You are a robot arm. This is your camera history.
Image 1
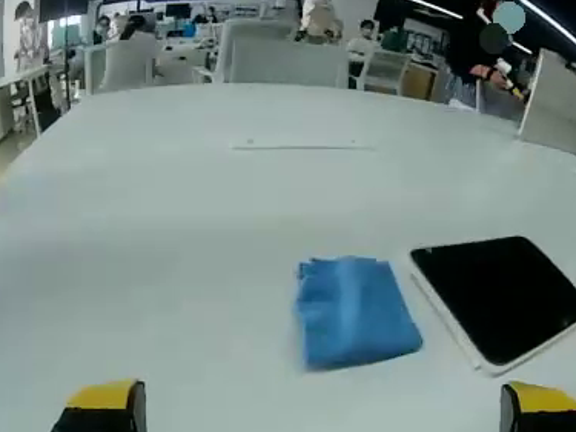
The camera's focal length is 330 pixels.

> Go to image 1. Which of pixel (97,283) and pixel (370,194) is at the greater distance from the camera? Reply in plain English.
Depth comparison of pixel (97,283) and pixel (370,194): the farther is pixel (370,194).
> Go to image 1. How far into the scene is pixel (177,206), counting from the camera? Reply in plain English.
Pixel (177,206) has a depth from the camera of 39.4 cm.
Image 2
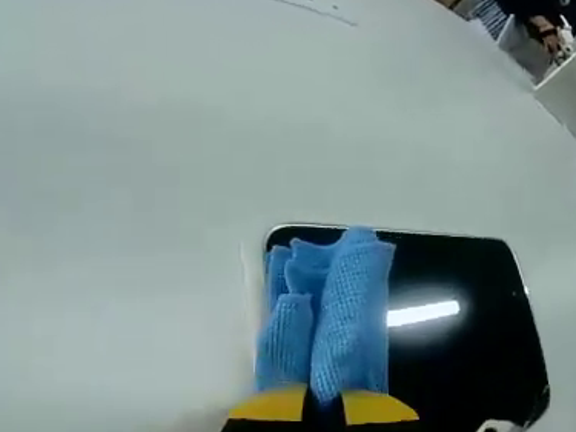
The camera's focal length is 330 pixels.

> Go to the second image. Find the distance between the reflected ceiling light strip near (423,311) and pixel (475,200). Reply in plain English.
The estimated distance from pixel (475,200) to the reflected ceiling light strip near (423,311) is 14.9 cm.
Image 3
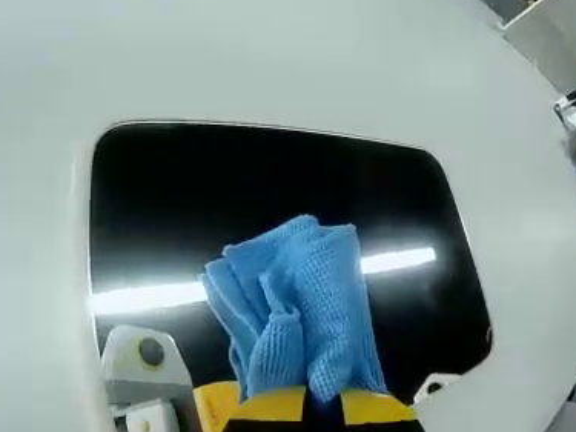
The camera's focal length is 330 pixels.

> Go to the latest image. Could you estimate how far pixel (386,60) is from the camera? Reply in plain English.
Looking through the camera, pixel (386,60) is about 27.7 cm away.
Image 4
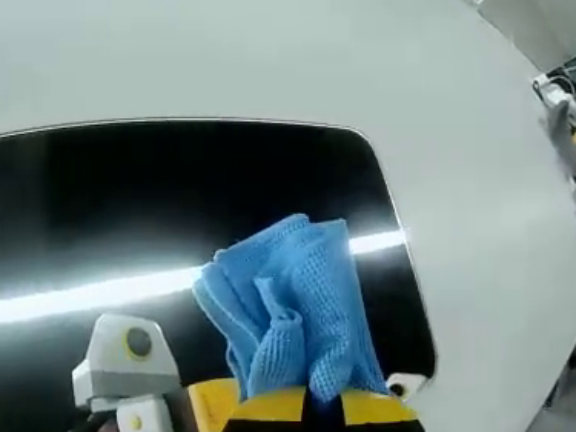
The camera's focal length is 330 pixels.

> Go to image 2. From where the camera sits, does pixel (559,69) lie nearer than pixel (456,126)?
No
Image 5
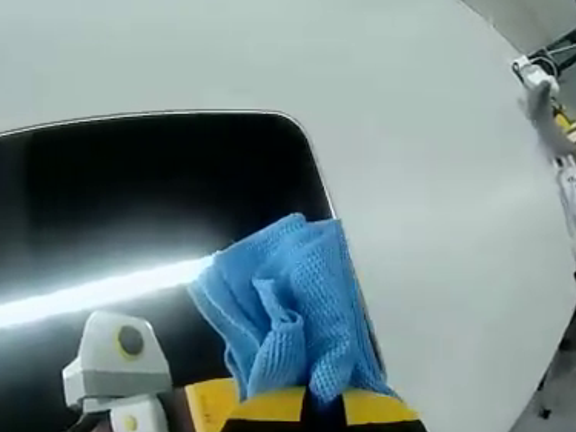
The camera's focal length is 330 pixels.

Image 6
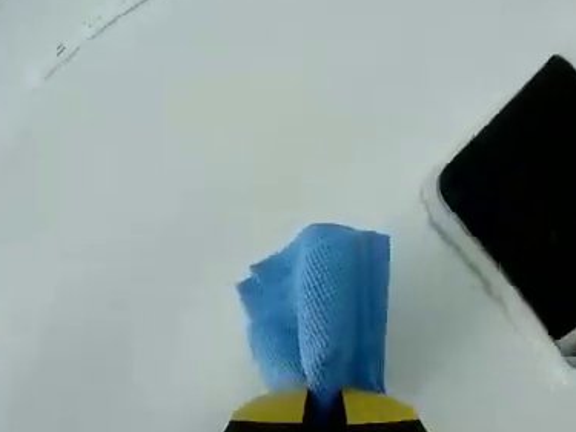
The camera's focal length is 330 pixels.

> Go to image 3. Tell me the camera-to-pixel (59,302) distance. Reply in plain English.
The camera sees pixel (59,302) at a depth of 10.5 cm.
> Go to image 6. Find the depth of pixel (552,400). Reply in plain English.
The z-distance from the camera to pixel (552,400) is 12.6 cm.
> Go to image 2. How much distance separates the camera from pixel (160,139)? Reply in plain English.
Pixel (160,139) is at a depth of 17.5 cm.
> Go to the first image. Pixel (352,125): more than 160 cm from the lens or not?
No
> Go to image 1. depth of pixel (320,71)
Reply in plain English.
The distance between the lens and pixel (320,71) is 124.5 cm.
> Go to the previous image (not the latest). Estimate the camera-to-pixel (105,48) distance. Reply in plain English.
The distance between the lens and pixel (105,48) is 14.2 cm.
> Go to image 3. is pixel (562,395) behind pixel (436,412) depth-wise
Yes
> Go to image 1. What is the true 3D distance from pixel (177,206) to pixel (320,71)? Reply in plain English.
A straight line from pixel (177,206) to pixel (320,71) would be 106.3 cm long.
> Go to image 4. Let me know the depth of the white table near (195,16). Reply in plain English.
The white table near (195,16) has a depth from the camera of 18.5 cm.
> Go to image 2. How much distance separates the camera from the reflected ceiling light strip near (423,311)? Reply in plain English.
The estimated depth of the reflected ceiling light strip near (423,311) from the camera is 17.7 cm.
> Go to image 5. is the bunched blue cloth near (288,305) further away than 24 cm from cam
No
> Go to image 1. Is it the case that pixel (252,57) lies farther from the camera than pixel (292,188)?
Yes
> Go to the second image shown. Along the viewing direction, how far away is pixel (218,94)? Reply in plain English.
The range from the camera to pixel (218,94) is 21.1 cm.
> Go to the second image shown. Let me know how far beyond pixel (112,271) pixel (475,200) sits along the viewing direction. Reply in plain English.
Relative to pixel (112,271), pixel (475,200) is further back by 13.7 cm.
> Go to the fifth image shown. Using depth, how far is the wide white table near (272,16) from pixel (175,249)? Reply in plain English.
Measured point to point, the wide white table near (272,16) and pixel (175,249) are 19.2 cm apart.
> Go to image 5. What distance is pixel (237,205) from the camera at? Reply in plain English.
The z-distance from the camera to pixel (237,205) is 14.4 cm.
